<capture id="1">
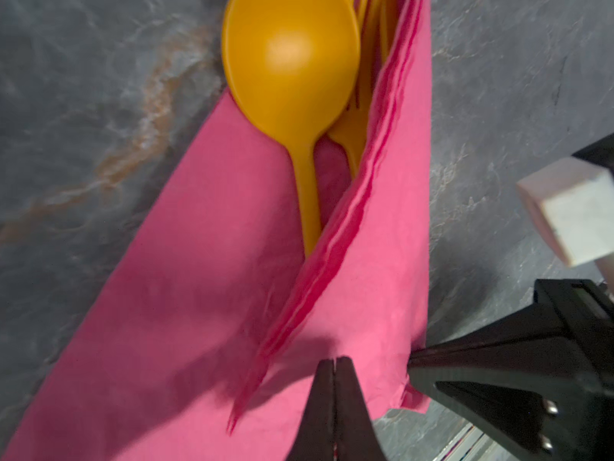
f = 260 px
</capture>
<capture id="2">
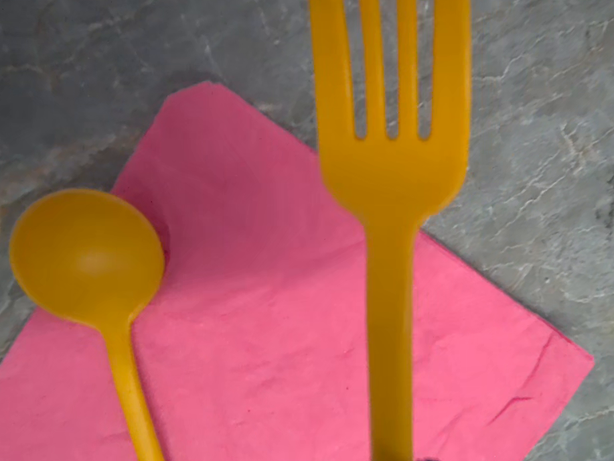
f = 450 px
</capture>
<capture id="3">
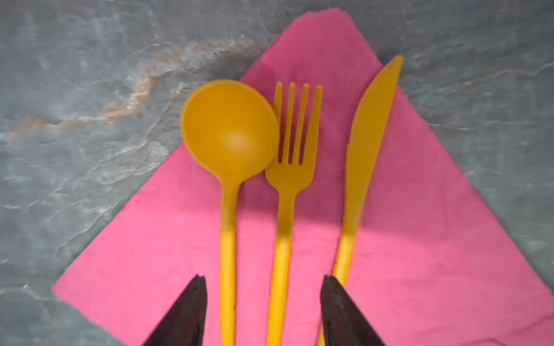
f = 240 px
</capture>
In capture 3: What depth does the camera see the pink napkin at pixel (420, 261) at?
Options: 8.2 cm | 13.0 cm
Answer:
13.0 cm
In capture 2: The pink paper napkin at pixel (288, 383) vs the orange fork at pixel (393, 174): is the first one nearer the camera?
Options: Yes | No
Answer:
No
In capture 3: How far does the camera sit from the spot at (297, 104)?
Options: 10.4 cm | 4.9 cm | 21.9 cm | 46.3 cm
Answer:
10.4 cm
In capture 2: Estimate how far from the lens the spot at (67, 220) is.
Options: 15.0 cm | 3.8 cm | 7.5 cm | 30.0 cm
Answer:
15.0 cm
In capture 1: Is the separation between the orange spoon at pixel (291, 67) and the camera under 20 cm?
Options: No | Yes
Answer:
Yes
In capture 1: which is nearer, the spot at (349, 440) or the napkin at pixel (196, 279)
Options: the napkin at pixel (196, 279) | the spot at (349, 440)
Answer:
the spot at (349, 440)
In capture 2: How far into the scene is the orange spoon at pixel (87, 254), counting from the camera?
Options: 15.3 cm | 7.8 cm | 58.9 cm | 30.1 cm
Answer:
15.3 cm
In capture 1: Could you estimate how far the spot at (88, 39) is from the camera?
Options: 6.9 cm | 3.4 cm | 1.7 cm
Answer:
6.9 cm
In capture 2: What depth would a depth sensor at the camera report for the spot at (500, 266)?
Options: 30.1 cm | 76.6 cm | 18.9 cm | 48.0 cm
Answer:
18.9 cm
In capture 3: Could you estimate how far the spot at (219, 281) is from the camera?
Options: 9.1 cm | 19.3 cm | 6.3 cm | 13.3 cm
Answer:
13.3 cm
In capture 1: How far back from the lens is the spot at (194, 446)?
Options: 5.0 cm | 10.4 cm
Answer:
10.4 cm
